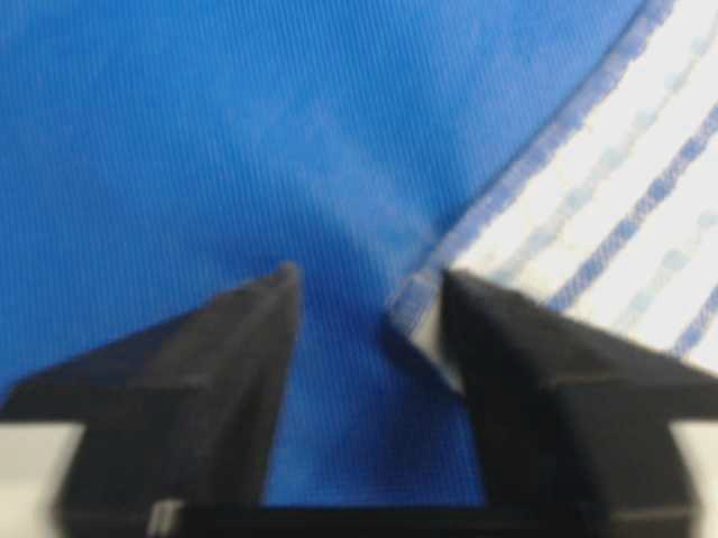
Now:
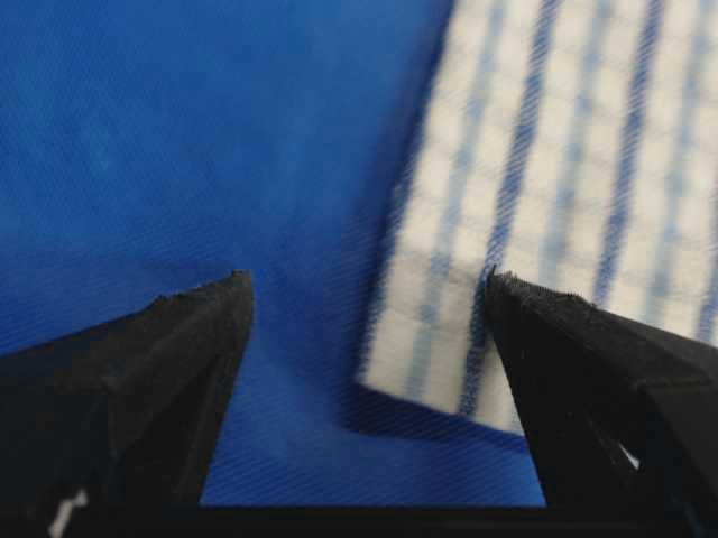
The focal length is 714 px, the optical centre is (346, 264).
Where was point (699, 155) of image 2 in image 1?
out of view
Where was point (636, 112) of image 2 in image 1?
out of view
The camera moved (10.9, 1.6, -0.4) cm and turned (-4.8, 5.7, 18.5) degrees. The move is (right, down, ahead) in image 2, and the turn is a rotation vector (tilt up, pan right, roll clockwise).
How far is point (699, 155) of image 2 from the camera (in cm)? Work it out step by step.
Same point in image 1: out of view, so can't triangulate
Depth by eye ~ 17.7 cm
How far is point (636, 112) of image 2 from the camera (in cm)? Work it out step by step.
Same point in image 1: out of view, so can't triangulate
Depth by eye ~ 17.8 cm
